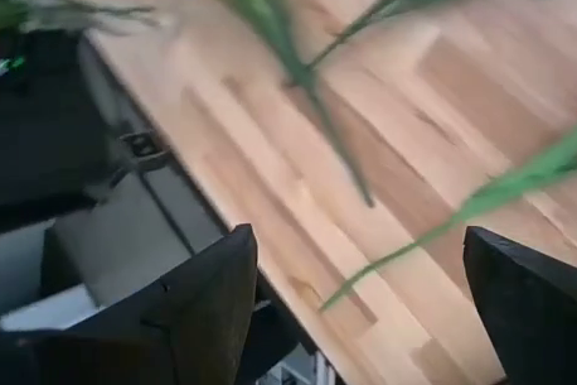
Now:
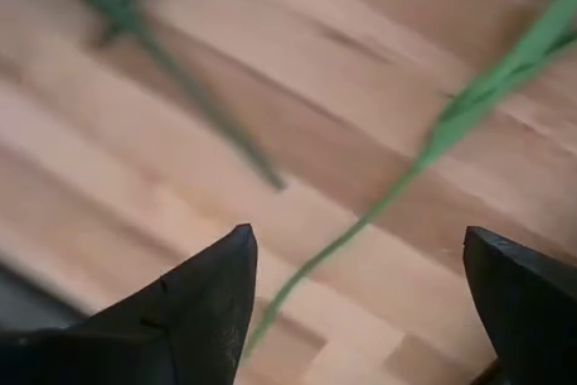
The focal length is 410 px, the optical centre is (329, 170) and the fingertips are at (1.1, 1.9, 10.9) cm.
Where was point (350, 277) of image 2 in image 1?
[401, 280]
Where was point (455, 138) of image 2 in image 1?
[489, 207]
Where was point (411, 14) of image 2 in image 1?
[478, 118]
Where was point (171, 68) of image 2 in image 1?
[322, 113]
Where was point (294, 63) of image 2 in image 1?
[396, 129]
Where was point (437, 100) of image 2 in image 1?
[482, 178]
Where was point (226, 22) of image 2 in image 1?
[361, 92]
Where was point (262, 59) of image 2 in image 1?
[377, 121]
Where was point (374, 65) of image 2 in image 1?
[446, 143]
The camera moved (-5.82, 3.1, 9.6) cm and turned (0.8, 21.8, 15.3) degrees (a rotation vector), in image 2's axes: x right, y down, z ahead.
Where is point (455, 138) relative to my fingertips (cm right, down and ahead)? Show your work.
Same point in image 1: (489, 207)
Lens distortion: small
Corrected for the turn = (489, 207) rotated by (-0.8, -21.8, -15.3) degrees = (332, 189)
Parallax in x = 332 - 455 = -123 px
Pixels from centre = 332 - 329 = 3 px
Depth = (focal length * move right - pixels from centre * move ahead) / parallax = (410 * (-5.82) - 3 * 9.6) / (-123) = (-2386.2 - 28.8) / (-123) = -2415 / (-123) = 19.6 cm
Right of the camera = (x - centre x) * depth / focal length = (455 - 329) * 19.6 / 410 = 6.0 cm
Down from the camera = (y - centre y) * depth / focal length = (138 - 170) * 19.6 / 410 = -1.5 cm
From the fingertips = (right, down, depth) - fingertips = (6.0, -1.5, 19.6) - (1.1, 1.9, 10.9) = (4.9, -3.4, 8.7) cm
Is that point where the fingertips would close? no
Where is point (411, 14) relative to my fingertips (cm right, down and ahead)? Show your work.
Same point in image 1: (478, 118)
Lens distortion: small
Corrected for the turn = (478, 118) rotated by (-0.8, -21.8, -15.3) degrees = (301, 111)
Parallax in x = 301 - 411 = -110 px
Pixels from centre = 301 - 329 = -28 px
Depth = (focal length * move right - pixels from centre * move ahead) / parallax = (410 * (-5.82) - (-28) * 9.6) / (-110) = (-2386.2 - (-268.8)) / (-110) = -2117.4 / (-110) = 19.2 cm
Right of the camera = (x - centre x) * depth / focal length = (411 - 329) * 19.2 / 410 = 3.8 cm
Down from the camera = (y - centre y) * depth / focal length = (14 - 170) * 19.2 / 410 = -7.3 cm
From the fingertips = (right, down, depth) - fingertips = (3.8, -7.3, 19.2) - (1.1, 1.9, 10.9) = (2.7, -9.2, 8.3) cm
Is that point where the fingertips would close? no
